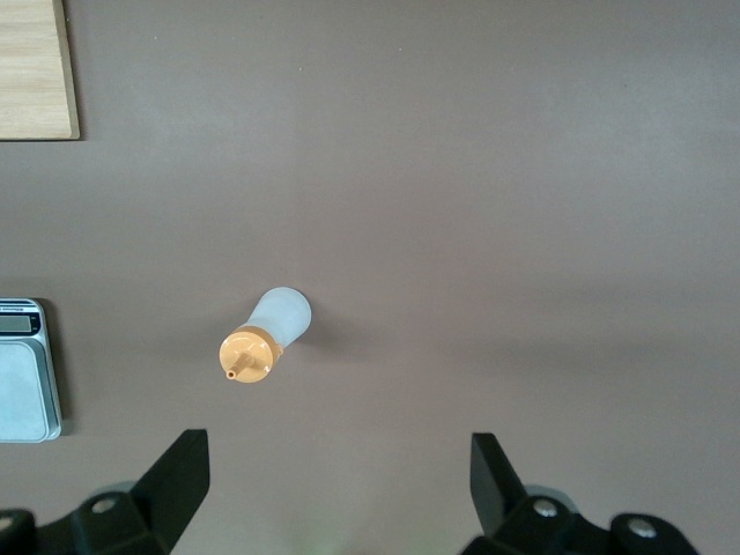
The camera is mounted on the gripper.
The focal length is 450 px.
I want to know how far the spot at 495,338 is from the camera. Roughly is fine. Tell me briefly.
About 23 inches from the camera.

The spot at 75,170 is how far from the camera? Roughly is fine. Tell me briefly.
Depth: 22 inches.

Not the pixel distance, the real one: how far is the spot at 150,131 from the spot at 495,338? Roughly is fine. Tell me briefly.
The distance is about 20 inches.

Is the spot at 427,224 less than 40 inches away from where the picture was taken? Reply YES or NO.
YES

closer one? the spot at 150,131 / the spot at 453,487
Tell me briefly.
The closer one is the spot at 150,131.

